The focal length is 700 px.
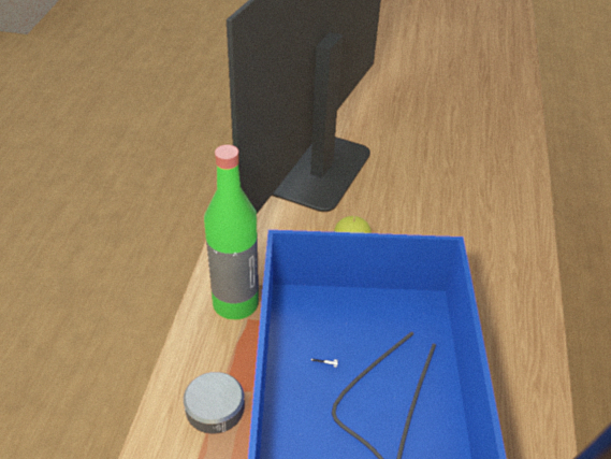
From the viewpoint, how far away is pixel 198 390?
0.961 m

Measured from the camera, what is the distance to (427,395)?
100.8 cm

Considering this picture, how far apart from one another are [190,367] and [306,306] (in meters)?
0.210

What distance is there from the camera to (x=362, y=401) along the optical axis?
99.6 centimetres

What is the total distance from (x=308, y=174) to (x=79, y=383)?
105.3 cm

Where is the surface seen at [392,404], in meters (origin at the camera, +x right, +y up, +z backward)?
(0.124, -0.250, -0.994)

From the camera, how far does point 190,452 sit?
3.063 ft

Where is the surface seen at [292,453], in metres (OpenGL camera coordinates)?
(-0.017, -0.302, -0.932)

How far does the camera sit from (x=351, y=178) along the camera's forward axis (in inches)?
53.28

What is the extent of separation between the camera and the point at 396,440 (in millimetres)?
952

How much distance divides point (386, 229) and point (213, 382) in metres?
0.457

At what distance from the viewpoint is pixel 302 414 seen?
977mm

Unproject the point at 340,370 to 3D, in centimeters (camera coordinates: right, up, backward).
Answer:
(5.3, -20.9, -103.4)

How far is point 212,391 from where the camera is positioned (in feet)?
3.153

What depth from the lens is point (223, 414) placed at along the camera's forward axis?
36.83 inches

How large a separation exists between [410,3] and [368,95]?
469 mm
